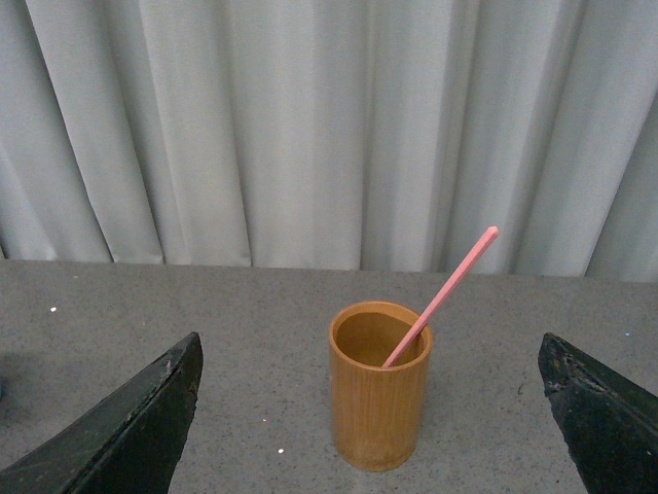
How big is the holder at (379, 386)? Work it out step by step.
Physical size ≈ 14.9 cm
Edges: (380, 302), (380, 470)
Size in pixels = 470 - 302 = 168 px
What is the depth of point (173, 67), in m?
0.486
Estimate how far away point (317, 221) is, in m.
0.598
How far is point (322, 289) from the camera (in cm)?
59.7
